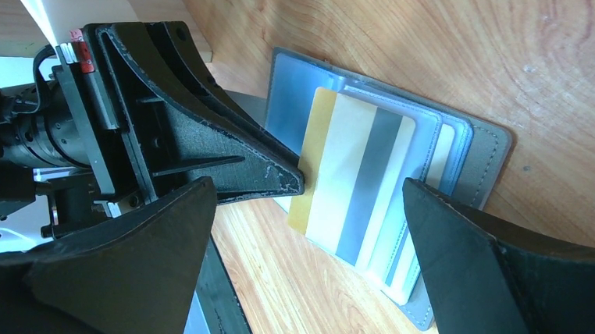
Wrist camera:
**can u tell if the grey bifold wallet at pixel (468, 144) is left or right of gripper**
Right, that's it.

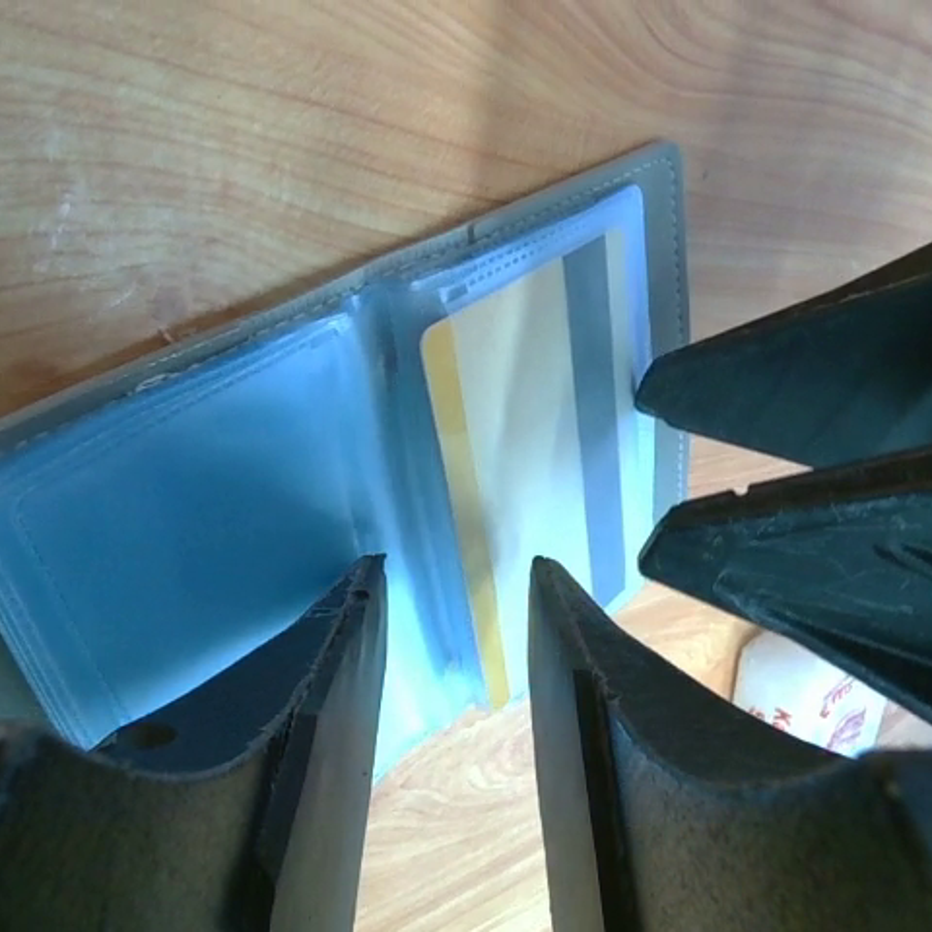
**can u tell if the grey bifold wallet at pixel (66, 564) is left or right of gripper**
Left, that's it.

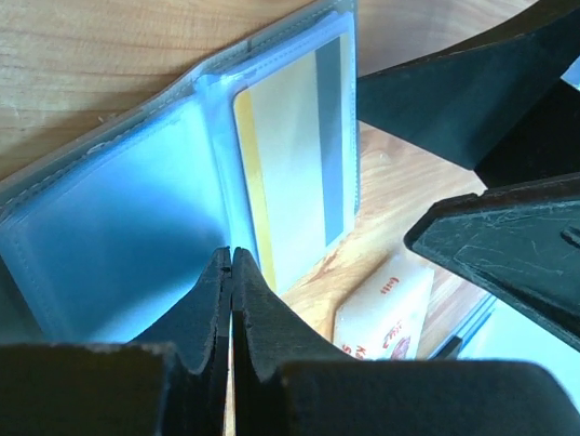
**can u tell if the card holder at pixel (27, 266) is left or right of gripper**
Left, that's it.

